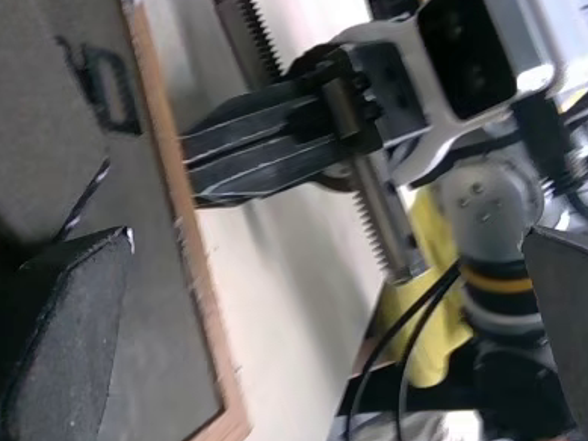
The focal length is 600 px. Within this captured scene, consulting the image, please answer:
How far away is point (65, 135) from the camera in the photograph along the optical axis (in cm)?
9.4

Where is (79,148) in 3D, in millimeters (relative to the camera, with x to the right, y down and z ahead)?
(-35, -12, 97)

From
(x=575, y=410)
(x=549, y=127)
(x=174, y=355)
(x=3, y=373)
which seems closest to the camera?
(x=3, y=373)

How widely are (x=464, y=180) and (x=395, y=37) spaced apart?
4.68 inches

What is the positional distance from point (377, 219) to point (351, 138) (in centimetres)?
3.0

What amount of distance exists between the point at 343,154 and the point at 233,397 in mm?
83

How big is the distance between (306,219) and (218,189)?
0.124 meters

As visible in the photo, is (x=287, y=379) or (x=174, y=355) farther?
(x=287, y=379)

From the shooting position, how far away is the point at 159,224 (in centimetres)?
13.2

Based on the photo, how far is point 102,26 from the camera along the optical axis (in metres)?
0.124

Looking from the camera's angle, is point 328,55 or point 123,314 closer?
point 123,314

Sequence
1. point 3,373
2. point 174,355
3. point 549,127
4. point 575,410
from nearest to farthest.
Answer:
point 3,373 < point 575,410 < point 174,355 < point 549,127

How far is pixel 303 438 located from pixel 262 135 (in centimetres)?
12.2

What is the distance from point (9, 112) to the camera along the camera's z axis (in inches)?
3.25

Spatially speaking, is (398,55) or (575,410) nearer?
(575,410)

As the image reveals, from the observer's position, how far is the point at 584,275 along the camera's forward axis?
0.281 feet

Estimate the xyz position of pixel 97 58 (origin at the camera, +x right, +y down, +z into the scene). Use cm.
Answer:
(-4.0, -3.3, 12.0)

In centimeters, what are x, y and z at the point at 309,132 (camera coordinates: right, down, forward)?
(0.5, -2.7, 18.4)

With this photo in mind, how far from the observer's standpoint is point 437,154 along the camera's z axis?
20.8 cm

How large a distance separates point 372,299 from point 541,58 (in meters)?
0.201

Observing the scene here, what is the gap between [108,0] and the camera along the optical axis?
12.8 centimetres

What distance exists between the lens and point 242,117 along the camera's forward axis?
16.9 centimetres

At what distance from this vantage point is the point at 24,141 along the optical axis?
0.086 m
